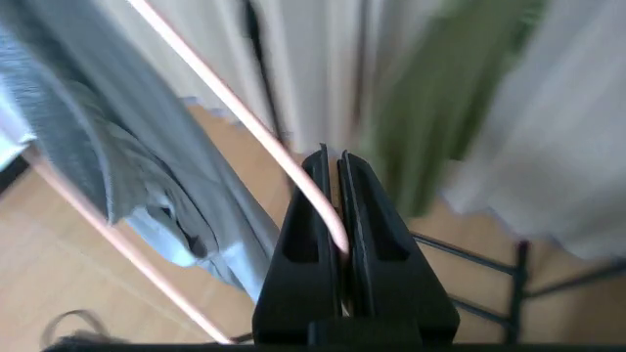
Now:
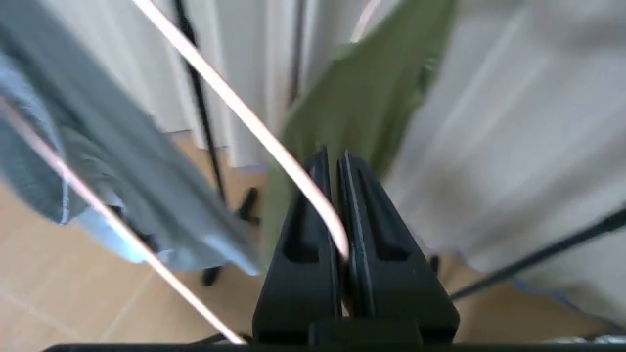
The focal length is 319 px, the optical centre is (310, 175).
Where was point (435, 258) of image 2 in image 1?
[524, 245]
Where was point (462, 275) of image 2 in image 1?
[559, 264]
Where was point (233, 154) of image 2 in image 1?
[297, 139]
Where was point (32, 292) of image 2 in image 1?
[131, 278]
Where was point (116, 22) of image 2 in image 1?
[184, 23]
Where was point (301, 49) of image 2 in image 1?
[368, 28]
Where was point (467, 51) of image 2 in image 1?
[571, 4]
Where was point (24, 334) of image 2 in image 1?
[128, 314]
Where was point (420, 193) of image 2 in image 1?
[504, 175]
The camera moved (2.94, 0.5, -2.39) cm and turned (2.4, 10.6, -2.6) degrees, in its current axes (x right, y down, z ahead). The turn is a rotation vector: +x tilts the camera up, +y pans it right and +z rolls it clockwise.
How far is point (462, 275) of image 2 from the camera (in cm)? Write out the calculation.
In image 1: (559, 264)
Lens distortion: small
With the camera's turn undone = (559, 264) rotated by (-2.4, -10.6, 2.6) degrees = (474, 277)
Shift in x = 474 − 462 = 12 px
Pixels from centre = 474 − 310 = 164 px
Depth = (focal length × move right − pixels from centre × move ahead) ÷ shift = (319 × 2.94 − 164 × (-2.39)) ÷ 12 = (937.86 − (-391.96)) ÷ 12 = 1329.82 ÷ 12 = 110.8 cm
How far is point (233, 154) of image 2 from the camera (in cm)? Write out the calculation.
In image 1: (297, 139)
Lens distortion: small
With the camera's turn undone = (297, 139) rotated by (-2.4, -10.6, 2.6) degrees = (238, 150)
Shift in x = 238 − 233 = 5 px, too small to triangulate
Depth ≈ 118.7 cm
